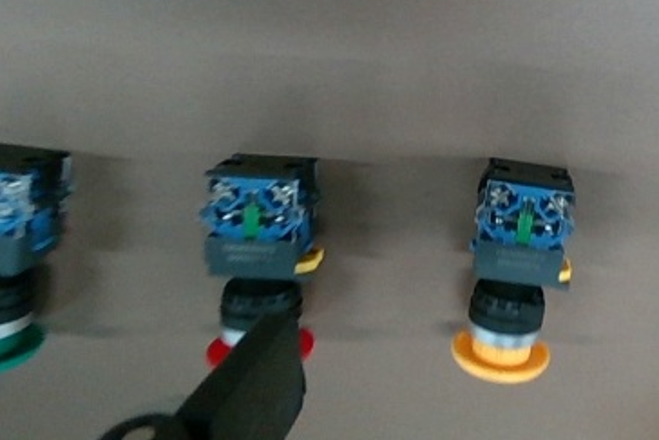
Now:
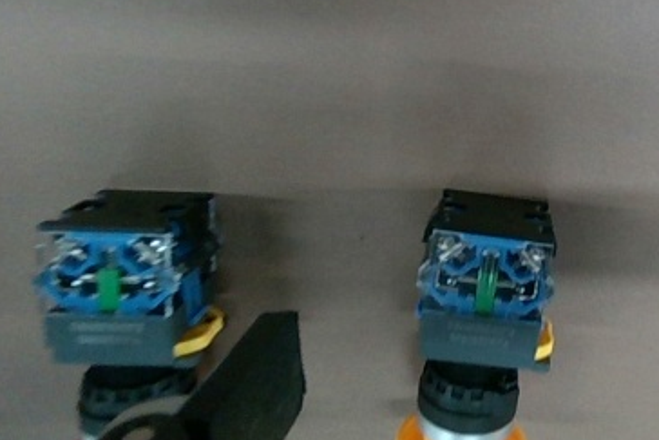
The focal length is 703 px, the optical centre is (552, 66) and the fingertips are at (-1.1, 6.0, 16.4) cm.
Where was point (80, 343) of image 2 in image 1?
[229, 260]
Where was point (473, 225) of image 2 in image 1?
[515, 179]
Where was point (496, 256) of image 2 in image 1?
[533, 201]
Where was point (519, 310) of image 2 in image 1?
[548, 242]
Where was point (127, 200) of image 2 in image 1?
[258, 160]
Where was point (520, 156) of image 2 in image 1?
[548, 133]
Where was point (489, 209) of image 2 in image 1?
[525, 170]
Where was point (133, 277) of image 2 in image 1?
[268, 213]
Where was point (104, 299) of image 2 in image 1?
[247, 228]
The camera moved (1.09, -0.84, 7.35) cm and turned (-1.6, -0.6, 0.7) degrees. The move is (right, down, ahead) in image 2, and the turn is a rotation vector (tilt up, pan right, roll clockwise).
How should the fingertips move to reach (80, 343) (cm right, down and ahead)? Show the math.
Match in image 1: (229, 260)
Lens distortion: small
Corrected for the turn = (229, 260) rotated by (1.6, 0.6, -0.7) degrees = (242, 242)
Parallax in x = 242 - 80 = 162 px
Pixels from centre = 242 - 552 = -310 px
Depth = (focal length * move right - pixels from centre * move ahead) / parallax = (703 * 1.09 - (-310) * 7.35) / 162 = (766.27 - (-2278.5)) / 162 = 3044.77 / 162 = 18.8 cm
Right of the camera ≈ -12.8 cm
Down from the camera ≈ 7.5 cm
From the fingertips = (right, down, depth) - fingertips = (-12.8, 7.5, 18.8) - (-1.1, 6.0, 16.4) = (-11.7, 1.5, 2.4) cm
Between the fingers? no
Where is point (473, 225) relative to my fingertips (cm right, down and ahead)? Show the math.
Match in image 1: (515, 179)
Lens distortion: small
Corrected for the turn = (515, 179) rotated by (1.6, 0.6, -0.7) degrees = (524, 159)
Parallax in y = 159 - 225 = -66 px
Pixels from centre = 159 - 66 = 93 px
Depth = (focal length * move down - pixels from centre * move ahead) / parallax = (703 * (-0.84) - 93 * 7.35) / (-66) = (-590.52 - 683.55) / (-66) = -1274.07 / (-66) = 19.3 cm
Right of the camera = (x - centre x) * depth / focal length = (473 - 552) * 19.3 / 703 = -2.2 cm
Down from the camera = (y - centre y) * depth / focal length = (225 - 66) * 19.3 / 703 = 4.4 cm
From the fingertips = (right, down, depth) - fingertips = (-2.2, 4.4, 19.3) - (-1.1, 6.0, 16.4) = (-1.1, -1.6, 2.9) cm
Between the fingers? no
